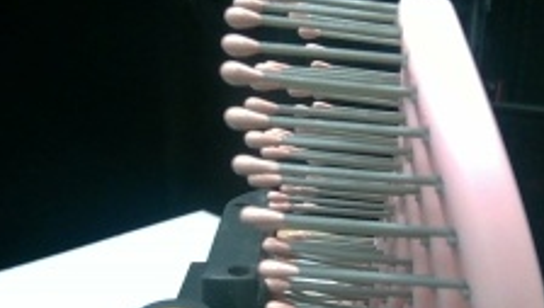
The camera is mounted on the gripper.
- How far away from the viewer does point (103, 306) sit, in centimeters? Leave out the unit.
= 47.6
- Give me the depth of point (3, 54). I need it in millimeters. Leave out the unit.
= 1145
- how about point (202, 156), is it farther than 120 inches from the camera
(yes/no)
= No.
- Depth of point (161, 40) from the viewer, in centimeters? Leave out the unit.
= 138.8
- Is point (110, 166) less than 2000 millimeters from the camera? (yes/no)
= Yes.
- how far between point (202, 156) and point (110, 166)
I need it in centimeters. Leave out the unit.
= 27.3
